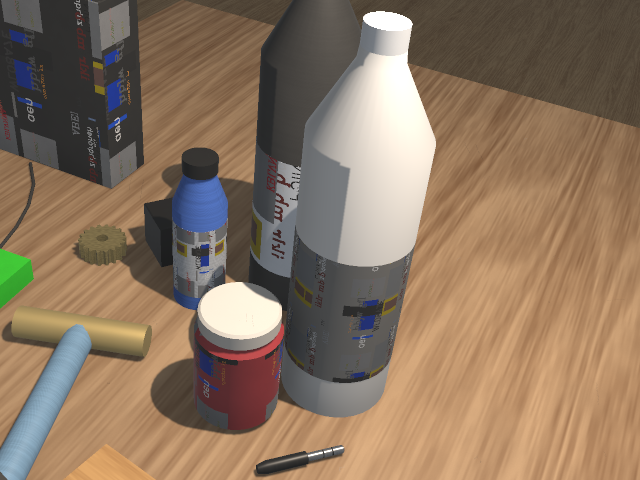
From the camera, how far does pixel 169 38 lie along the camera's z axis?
118.1cm

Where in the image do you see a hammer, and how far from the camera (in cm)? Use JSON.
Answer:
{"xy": [60, 373], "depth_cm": 60.8}

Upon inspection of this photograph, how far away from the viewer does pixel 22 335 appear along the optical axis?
65.5 cm

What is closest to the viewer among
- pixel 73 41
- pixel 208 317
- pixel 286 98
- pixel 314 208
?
pixel 314 208

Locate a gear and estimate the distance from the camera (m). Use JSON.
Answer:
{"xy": [102, 245], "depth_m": 0.750}

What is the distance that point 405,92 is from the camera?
1.611ft

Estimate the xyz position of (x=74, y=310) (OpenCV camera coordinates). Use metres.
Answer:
(-0.217, 0.062, 0.700)

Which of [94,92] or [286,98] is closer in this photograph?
[286,98]

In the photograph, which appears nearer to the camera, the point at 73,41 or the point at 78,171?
the point at 73,41

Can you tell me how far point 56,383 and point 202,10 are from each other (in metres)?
0.832

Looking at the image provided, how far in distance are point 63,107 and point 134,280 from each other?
21.3 cm

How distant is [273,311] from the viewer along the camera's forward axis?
0.573 meters

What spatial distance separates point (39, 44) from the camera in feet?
2.583

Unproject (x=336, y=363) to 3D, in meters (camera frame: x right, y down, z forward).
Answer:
(0.012, 0.093, 0.595)

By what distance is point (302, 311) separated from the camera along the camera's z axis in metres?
0.584

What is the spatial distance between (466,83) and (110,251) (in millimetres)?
626

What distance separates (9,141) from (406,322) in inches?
19.21

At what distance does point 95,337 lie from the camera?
64.8 centimetres

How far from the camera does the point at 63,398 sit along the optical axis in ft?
1.973
